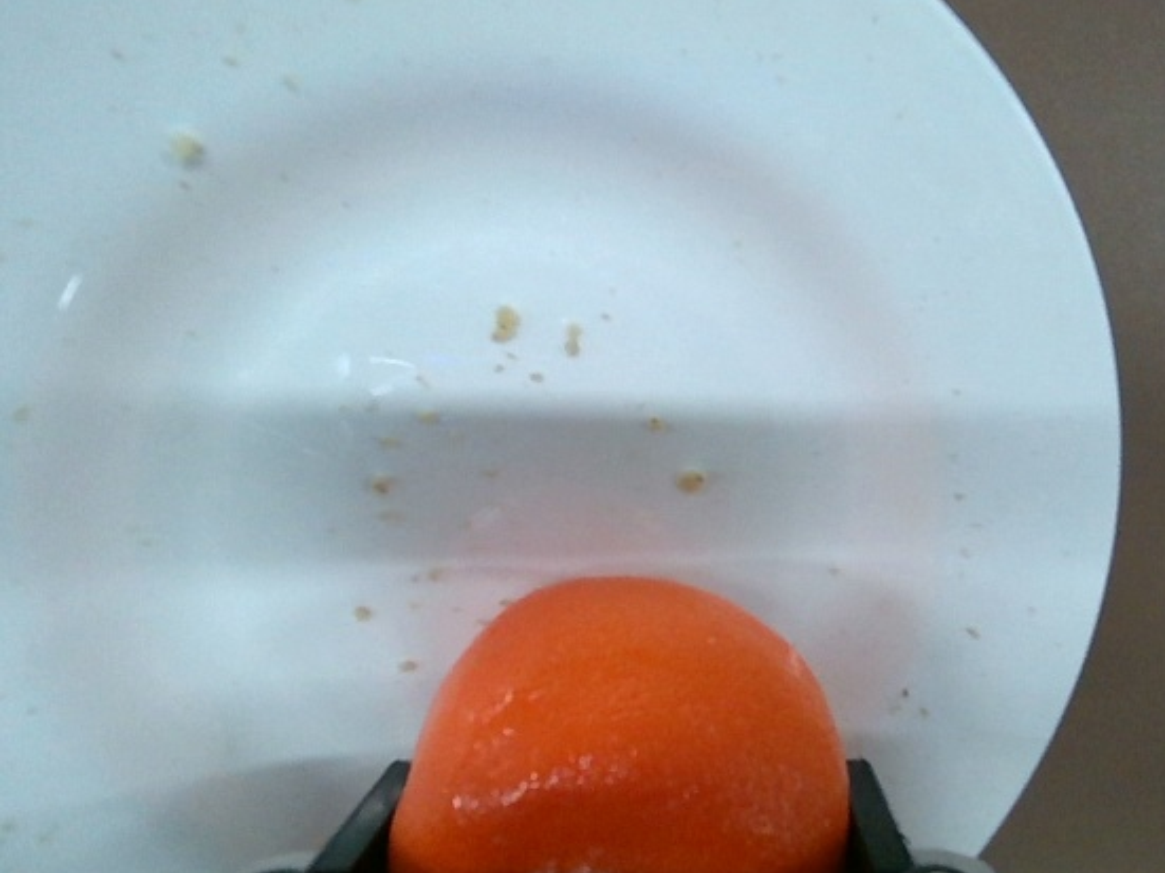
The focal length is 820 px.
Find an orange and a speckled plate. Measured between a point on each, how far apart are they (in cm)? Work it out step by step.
Orange: at (626, 800), depth ≈ 11.5 cm
Speckled plate: at (434, 292), depth ≈ 14.5 cm
Offset in the image plane ≈ 8.7 cm
Depth offset = 14.5 - 11.5 = 3.0 cm
Total distance = sqrt(offset in the image plane^2 + depth offset^2) = sqrt(8.7^2 + 3.0^2) = 9.2 cm
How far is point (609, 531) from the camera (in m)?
0.167
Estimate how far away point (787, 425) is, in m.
0.168
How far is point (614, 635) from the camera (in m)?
0.131
